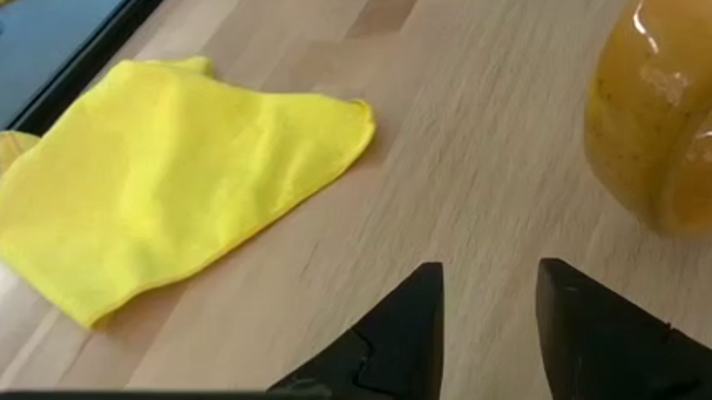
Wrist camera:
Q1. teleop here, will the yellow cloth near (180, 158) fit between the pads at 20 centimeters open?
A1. no

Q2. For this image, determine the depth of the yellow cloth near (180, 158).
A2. 39.7 centimeters

